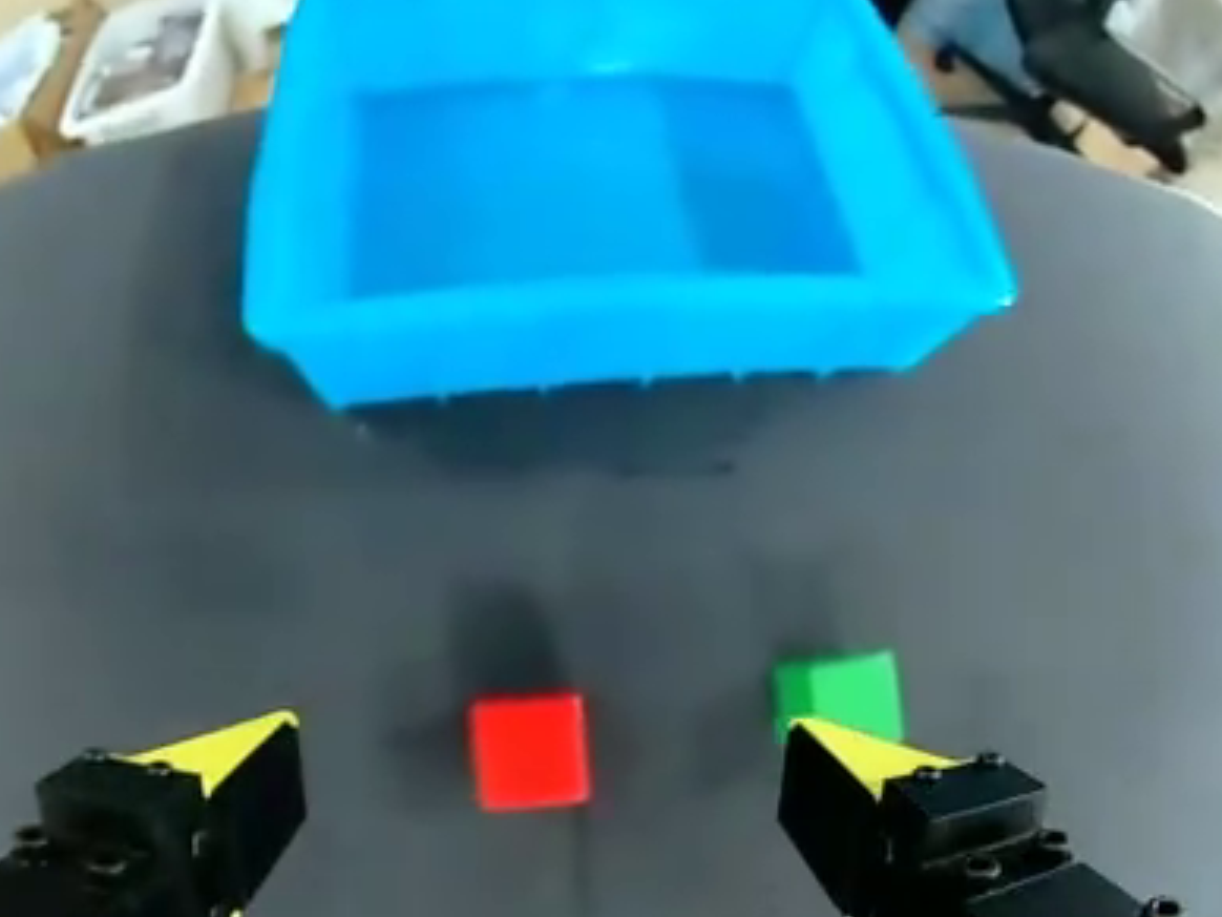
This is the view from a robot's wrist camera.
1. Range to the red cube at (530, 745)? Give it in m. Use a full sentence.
Seen from the camera, the red cube at (530, 745) lies at a depth of 0.172 meters.
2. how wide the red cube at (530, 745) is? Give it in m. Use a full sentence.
The red cube at (530, 745) is roughly 0.032 meters across.
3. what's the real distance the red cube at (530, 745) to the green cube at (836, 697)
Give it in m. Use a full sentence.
From the red cube at (530, 745) to the green cube at (836, 697) it is 0.091 meters.
